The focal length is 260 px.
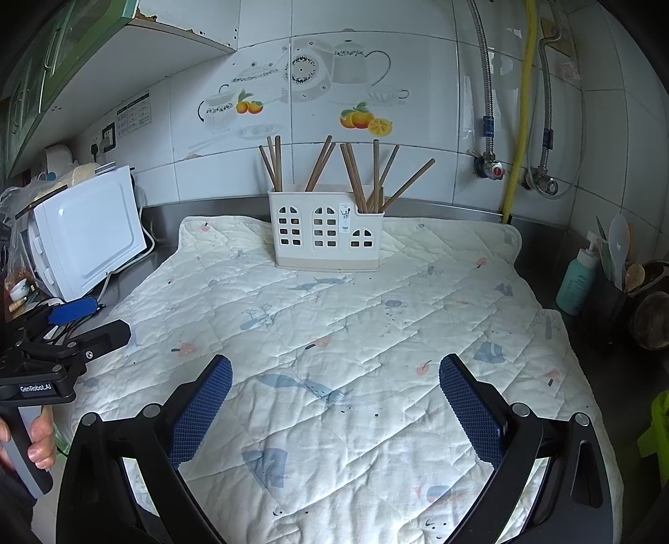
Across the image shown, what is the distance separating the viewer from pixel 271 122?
0.443m

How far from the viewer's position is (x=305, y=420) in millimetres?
217

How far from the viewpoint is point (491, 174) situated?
359 mm

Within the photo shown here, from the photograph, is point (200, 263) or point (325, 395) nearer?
point (325, 395)

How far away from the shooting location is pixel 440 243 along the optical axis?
0.477 metres

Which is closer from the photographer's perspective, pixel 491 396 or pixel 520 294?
pixel 491 396

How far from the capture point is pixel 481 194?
445 millimetres

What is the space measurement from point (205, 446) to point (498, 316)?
0.411m

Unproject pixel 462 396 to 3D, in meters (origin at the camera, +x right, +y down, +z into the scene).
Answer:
(0.047, 0.041, 0.080)

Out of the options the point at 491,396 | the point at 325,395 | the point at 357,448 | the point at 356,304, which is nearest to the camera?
the point at 491,396

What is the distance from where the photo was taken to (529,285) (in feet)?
1.367

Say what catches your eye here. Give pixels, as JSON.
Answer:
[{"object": "green cabinet", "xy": [50, 50]}, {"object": "white microwave", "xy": [90, 234]}]

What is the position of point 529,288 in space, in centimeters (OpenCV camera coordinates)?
(38.1, 0.7, 39.4)

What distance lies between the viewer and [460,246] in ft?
1.551

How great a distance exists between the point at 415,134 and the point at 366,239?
23.2 cm

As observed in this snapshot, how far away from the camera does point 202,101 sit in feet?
1.390

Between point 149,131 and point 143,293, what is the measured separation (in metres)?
0.456

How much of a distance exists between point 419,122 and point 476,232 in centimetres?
24.3
